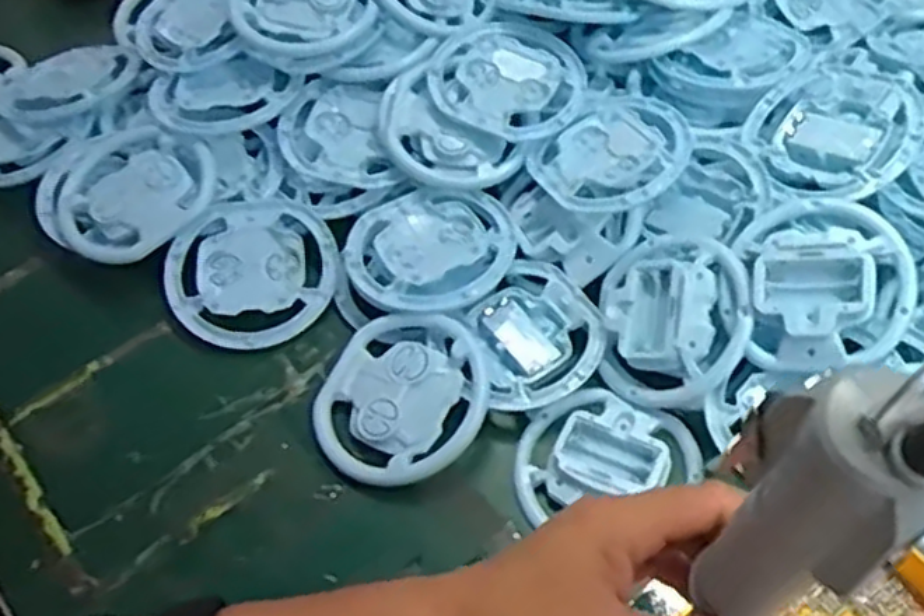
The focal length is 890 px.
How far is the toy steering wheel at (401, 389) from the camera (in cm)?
53.6
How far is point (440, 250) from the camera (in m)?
0.574
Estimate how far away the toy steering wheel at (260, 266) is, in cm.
59.5
